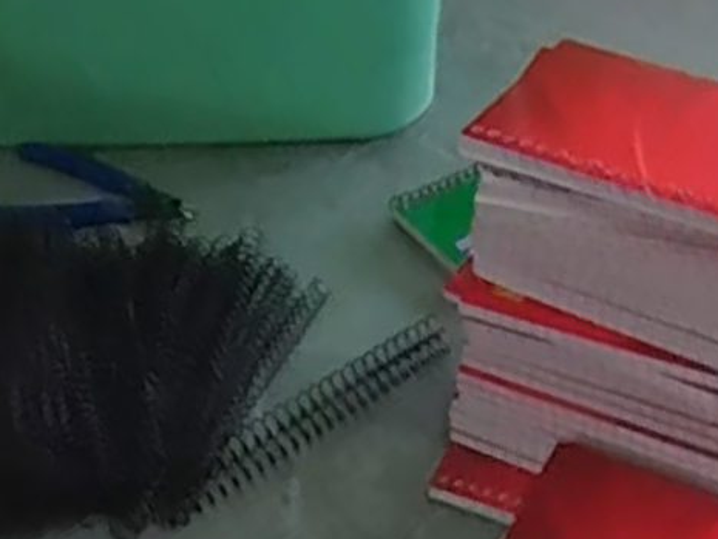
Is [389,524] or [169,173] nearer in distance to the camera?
[389,524]

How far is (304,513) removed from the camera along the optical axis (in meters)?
0.490

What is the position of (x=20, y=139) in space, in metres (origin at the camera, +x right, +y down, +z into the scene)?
(-0.210, -0.081, 0.722)

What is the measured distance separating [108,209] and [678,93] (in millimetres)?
334

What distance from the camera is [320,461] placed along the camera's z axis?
1.688 feet

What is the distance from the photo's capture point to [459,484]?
0.489 metres

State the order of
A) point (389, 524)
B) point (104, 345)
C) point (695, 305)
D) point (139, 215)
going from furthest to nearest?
point (139, 215)
point (104, 345)
point (389, 524)
point (695, 305)

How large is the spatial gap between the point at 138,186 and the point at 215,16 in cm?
10.8

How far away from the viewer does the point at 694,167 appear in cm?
39.3

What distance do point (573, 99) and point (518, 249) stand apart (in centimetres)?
5.9

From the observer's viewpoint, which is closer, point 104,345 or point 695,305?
point 695,305

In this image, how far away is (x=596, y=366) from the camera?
0.441 meters

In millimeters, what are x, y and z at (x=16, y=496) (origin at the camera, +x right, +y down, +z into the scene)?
(-145, 96, 496)

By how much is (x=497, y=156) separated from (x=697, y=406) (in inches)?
4.61

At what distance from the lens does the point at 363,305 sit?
592mm

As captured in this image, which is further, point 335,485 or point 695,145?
point 335,485

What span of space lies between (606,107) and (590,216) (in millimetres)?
49

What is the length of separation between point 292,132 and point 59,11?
0.153 m

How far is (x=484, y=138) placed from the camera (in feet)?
1.339

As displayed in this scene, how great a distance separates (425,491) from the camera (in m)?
0.489

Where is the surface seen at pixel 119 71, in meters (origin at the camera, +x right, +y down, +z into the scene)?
(-0.140, -0.116, 0.679)

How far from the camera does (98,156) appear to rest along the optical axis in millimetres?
709

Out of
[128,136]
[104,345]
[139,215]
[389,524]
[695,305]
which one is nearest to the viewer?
[695,305]
